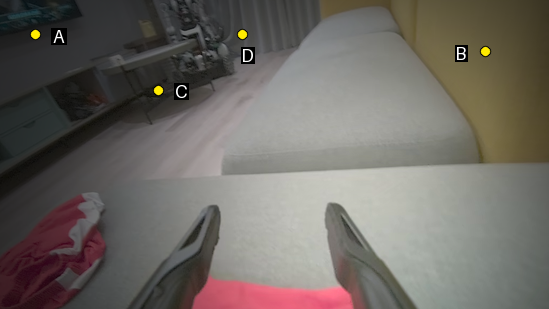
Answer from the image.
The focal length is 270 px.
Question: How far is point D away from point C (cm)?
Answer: 151 centimeters

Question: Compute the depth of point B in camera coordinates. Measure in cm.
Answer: 54 centimeters

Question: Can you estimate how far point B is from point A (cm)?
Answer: 293 centimeters

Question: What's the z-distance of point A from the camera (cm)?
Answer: 215 centimeters

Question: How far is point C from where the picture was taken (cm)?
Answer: 289 centimeters

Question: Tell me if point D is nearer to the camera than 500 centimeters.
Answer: yes

